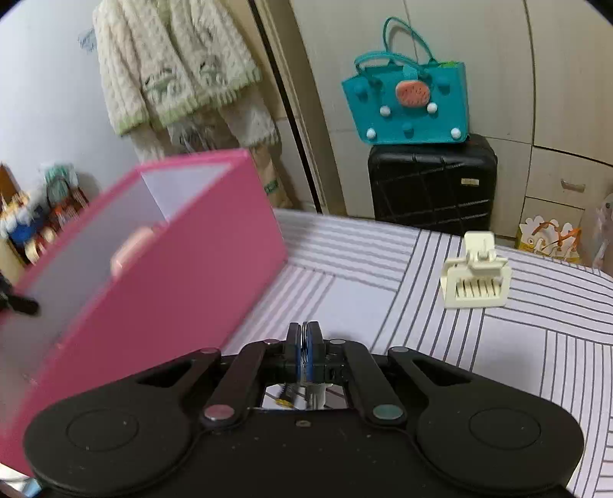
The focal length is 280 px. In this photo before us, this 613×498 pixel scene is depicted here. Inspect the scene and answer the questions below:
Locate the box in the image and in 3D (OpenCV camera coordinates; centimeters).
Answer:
(184, 268), at (-7.7, 0.2, 17.5)

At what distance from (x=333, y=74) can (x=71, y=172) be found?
123.5 centimetres

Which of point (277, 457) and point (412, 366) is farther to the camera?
point (412, 366)

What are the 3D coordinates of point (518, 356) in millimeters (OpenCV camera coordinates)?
(149, 62, 147)

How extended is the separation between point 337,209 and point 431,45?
0.905 m

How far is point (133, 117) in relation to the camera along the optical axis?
702 millimetres

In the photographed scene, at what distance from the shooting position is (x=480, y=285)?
174mm

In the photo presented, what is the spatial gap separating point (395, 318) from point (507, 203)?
2.963 ft

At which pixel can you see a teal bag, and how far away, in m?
[409, 104], 0.568 m

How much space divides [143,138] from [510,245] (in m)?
1.405

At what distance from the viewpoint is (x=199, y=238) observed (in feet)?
0.599

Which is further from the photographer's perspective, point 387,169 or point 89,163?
point 89,163

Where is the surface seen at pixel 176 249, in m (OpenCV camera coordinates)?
(-0.079, -0.010, 0.168)

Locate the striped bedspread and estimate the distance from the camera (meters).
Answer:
(498, 364), 0.150 meters

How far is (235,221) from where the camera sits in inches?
8.23

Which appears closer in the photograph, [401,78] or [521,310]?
[521,310]

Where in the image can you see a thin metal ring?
(305, 343)

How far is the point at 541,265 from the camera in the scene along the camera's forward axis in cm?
18.8

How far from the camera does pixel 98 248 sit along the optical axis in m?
0.285

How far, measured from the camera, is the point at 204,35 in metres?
0.751

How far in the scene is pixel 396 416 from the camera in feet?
0.176

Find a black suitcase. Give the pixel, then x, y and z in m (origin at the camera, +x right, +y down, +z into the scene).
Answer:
(432, 184), at (0.339, -0.211, 0.666)
